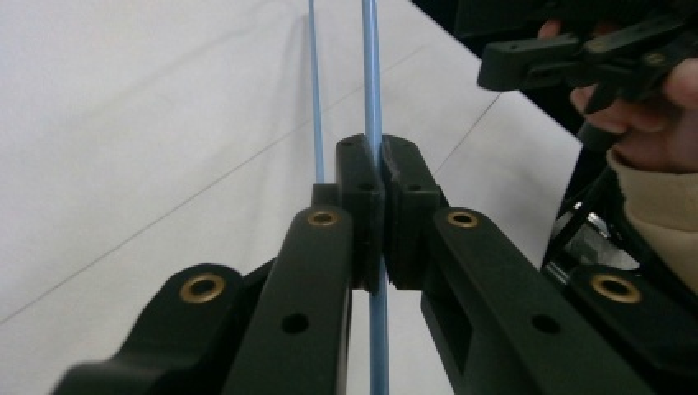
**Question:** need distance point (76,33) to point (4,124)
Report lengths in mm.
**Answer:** Roughly 76 mm in a straight line.

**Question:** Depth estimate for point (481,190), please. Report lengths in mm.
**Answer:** Approximately 291 mm.

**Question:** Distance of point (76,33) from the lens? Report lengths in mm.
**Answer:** 214 mm.

